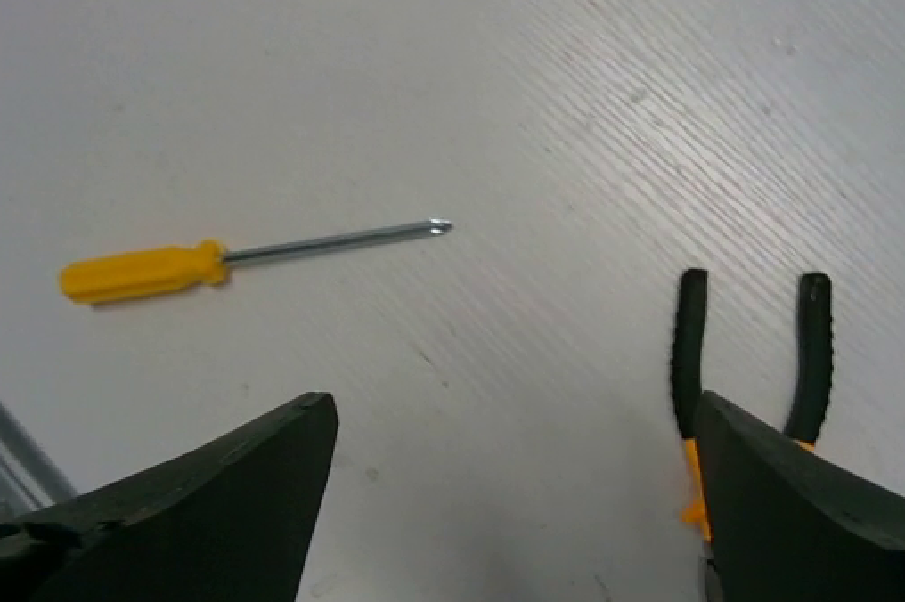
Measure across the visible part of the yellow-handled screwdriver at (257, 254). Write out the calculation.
Real size ≈ 16.2 cm
Opposite edges: (62, 287), (450, 222)
Size in the image = √((450 - 62)² + (287 - 222)²) = 393 px
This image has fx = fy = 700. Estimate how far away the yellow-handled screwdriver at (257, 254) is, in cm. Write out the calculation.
Distance = focal length · real size / size in the image = 700 · 16.2 / 393 = 28.9 cm
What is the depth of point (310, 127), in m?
0.281
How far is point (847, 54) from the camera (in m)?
0.247
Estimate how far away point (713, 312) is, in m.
0.257
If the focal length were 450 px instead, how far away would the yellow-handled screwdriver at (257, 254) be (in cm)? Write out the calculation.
Distance = focal length · real size / size in the image = 450 · 16.2 / 393 = 18.5 cm
